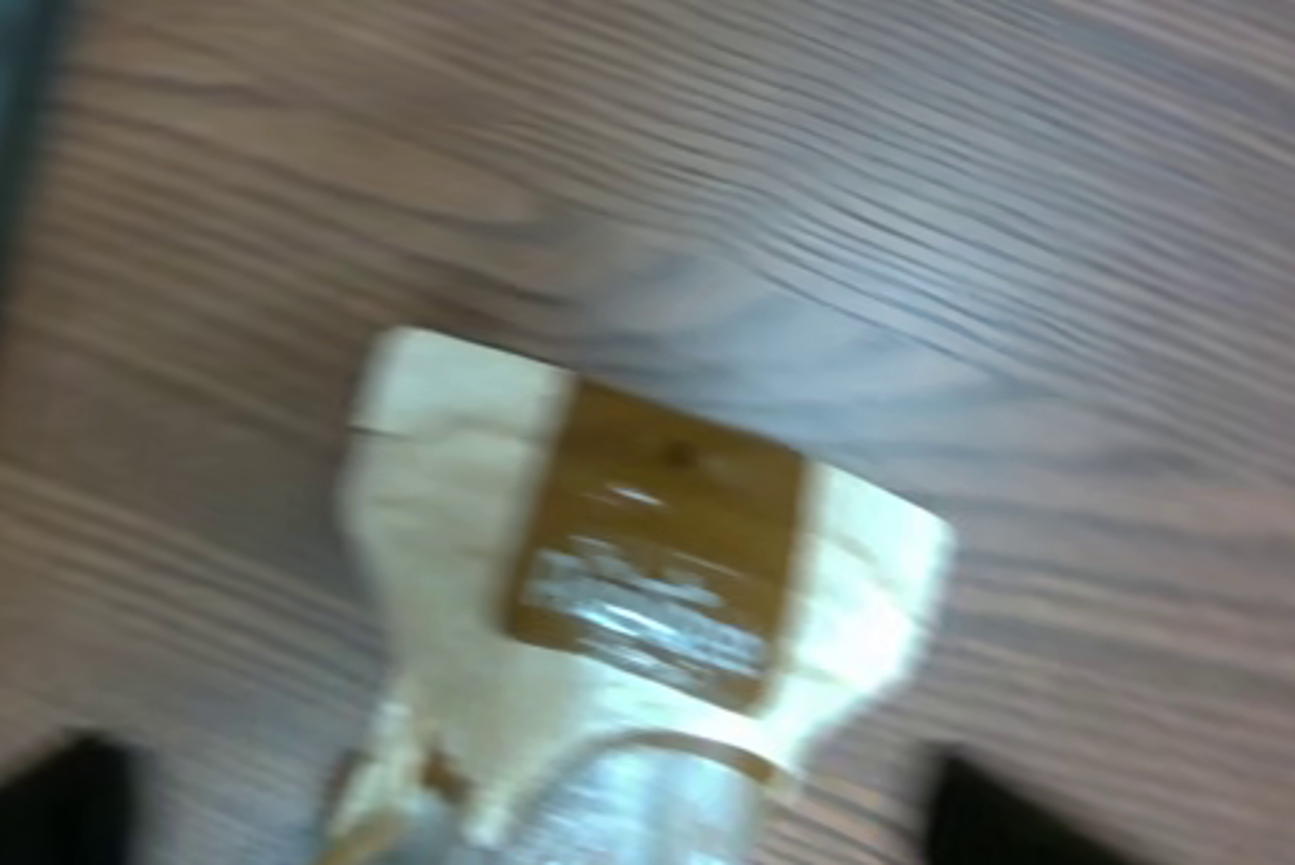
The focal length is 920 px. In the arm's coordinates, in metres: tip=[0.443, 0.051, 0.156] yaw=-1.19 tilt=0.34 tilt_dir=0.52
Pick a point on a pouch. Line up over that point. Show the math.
Pouch: at (644, 554)
Spot straight below the gripper: (540, 544)
Offset right in the image ≈ 0.025 m
Offset up in the image ≈ -0.002 m
Image right, in the arm's axes = (cos(yaw), sin(yaw)) = (cos(-1.19), sin(-1.19)) = (0.372, -0.928)
Image up, in the arm's axes = (-sin(yaw), cos(yaw)) = (0.928, 0.372)
Move = offset right × image right + offset up × image up = 0.025 × (0.372, -0.928) + (-0.002) × (0.928, 0.372) = (0.007, -0.024) m
Target = tip + move = (0.443, 0.051) + (0.007, -0.024) = (0.450, 0.027) m
Length of the move = √(0.007² + (-0.024)²) = 0.025 m
Lined up to begin with (within 0.02 m)? 0.025 ≥ 0.02, so no
